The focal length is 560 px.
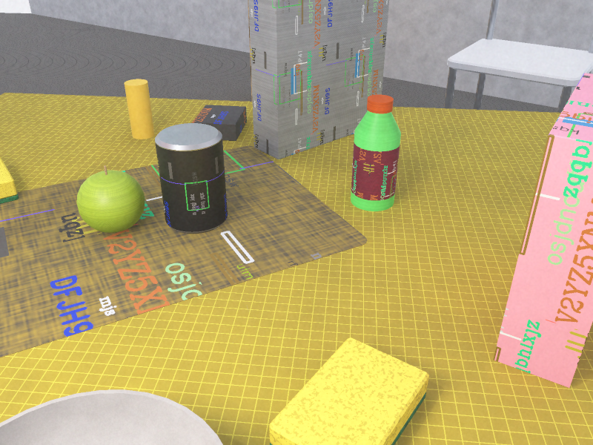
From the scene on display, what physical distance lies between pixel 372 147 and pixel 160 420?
0.402 m

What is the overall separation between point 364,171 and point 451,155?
232mm

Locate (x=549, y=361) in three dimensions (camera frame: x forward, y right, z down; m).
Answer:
(0.450, 0.202, 0.111)

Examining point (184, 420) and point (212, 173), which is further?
point (212, 173)

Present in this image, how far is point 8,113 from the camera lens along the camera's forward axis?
3.277 ft

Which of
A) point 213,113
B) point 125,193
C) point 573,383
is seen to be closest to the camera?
point 573,383

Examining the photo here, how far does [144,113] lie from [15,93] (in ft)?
1.268

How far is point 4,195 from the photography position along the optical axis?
709 millimetres

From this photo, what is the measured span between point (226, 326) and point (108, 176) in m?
0.235

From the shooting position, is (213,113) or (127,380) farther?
(213,113)

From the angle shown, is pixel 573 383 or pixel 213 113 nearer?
pixel 573 383

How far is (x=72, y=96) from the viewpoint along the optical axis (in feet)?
3.551

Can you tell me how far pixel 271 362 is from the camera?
47.5 centimetres

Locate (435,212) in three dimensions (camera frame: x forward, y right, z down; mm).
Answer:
(698, 172, -12)

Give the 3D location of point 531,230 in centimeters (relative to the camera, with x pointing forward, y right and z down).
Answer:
(40.9, 17.1, 0.6)

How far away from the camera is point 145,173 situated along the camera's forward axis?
2.587 feet

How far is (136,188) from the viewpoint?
635 millimetres

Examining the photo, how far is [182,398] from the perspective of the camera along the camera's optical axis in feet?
1.447

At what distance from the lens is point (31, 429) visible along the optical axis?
36.1 centimetres

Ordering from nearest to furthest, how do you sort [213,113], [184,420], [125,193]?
[184,420], [125,193], [213,113]

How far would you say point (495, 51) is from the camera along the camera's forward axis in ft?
6.759

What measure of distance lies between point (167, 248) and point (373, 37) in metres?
0.471

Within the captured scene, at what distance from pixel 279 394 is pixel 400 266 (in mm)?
216
